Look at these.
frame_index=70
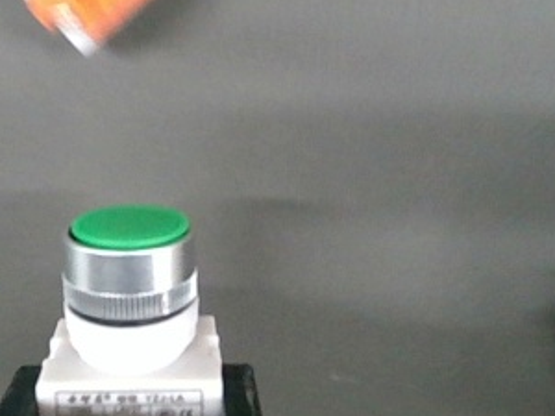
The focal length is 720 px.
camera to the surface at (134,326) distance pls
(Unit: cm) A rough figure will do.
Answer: approx. 14 cm
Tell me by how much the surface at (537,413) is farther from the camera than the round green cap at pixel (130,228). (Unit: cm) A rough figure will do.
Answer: approx. 10 cm
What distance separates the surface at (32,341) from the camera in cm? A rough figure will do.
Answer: approx. 22 cm
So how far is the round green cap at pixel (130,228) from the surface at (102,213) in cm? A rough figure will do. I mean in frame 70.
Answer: approx. 1 cm
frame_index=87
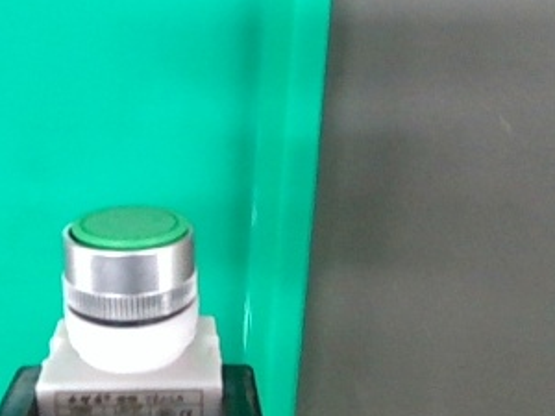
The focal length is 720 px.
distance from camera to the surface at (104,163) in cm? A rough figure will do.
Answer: approx. 34 cm
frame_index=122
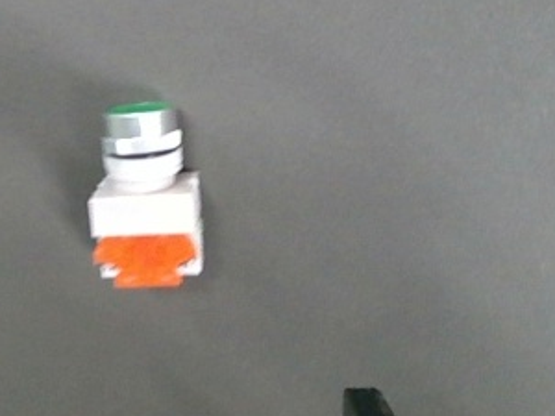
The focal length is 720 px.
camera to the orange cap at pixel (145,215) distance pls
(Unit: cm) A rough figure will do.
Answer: approx. 25 cm
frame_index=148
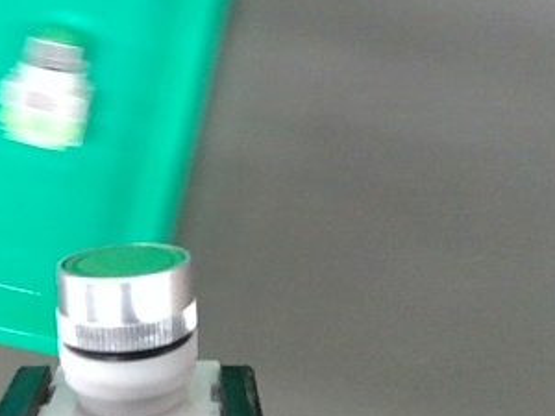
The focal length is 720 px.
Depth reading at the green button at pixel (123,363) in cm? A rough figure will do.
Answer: approx. 13 cm
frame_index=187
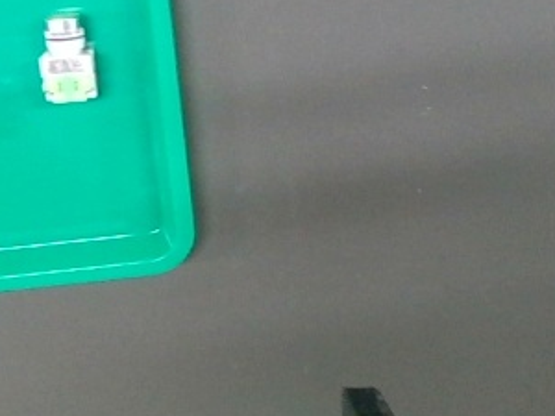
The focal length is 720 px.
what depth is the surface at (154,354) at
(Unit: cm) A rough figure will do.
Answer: approx. 64 cm
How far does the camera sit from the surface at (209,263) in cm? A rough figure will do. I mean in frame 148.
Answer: approx. 46 cm
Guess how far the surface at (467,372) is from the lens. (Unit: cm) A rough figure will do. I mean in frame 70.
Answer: approx. 23 cm
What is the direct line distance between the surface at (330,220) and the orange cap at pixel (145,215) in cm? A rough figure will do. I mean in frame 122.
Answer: approx. 7 cm
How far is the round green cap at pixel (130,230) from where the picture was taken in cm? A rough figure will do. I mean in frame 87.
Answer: approx. 14 cm
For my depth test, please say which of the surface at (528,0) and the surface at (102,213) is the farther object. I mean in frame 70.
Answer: the surface at (528,0)
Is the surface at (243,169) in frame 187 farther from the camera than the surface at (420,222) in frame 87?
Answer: yes
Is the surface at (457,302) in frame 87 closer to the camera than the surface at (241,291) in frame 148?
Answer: yes
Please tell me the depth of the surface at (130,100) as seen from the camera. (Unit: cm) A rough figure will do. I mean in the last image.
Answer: approx. 55 cm
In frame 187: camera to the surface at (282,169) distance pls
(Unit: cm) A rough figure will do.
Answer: approx. 59 cm
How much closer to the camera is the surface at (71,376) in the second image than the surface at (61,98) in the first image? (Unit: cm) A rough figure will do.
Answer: 5 cm
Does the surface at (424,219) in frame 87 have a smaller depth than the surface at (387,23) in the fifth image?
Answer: yes
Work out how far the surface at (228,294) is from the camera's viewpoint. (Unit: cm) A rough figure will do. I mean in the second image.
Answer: approx. 37 cm
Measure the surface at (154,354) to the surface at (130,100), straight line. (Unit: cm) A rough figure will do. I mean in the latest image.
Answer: approx. 23 cm
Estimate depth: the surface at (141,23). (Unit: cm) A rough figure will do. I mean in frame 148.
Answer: approx. 38 cm
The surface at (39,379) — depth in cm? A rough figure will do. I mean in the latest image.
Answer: approx. 63 cm
